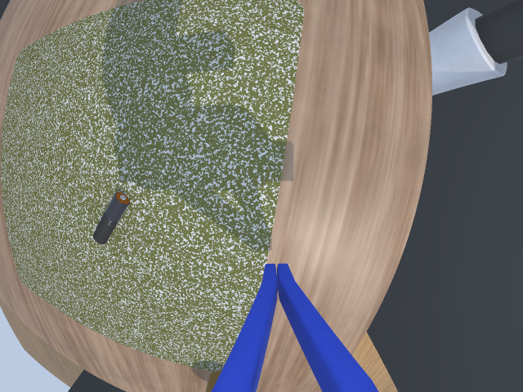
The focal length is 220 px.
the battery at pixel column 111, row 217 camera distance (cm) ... 13.9
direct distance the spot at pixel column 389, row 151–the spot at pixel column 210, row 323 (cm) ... 21.2
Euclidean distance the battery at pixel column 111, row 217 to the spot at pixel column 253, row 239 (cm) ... 11.3
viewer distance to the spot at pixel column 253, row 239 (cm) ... 15.5
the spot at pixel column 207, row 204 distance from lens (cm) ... 15.0
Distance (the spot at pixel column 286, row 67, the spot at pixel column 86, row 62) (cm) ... 18.7
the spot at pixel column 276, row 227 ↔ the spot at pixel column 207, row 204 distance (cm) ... 5.2
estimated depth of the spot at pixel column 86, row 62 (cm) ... 12.7
